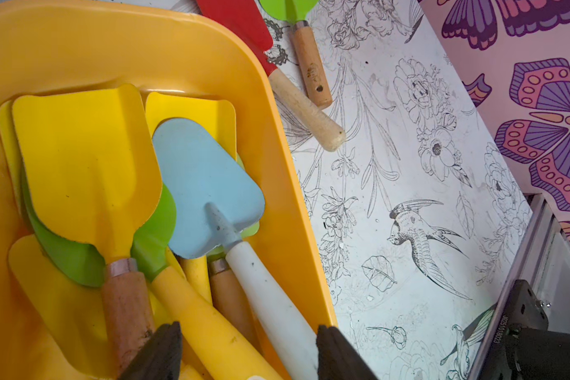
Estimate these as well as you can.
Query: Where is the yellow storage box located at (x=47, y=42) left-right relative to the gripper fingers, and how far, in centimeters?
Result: Roughly 10.9cm to the left.
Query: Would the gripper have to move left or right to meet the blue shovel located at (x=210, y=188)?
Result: That's left.
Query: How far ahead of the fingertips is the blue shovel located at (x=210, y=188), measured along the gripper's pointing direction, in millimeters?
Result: 109mm forward.
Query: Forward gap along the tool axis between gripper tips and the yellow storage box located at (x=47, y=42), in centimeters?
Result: 10.3cm forward.
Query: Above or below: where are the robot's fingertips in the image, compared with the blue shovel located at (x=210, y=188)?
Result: The robot's fingertips appear below the blue shovel located at (x=210, y=188) in the image.
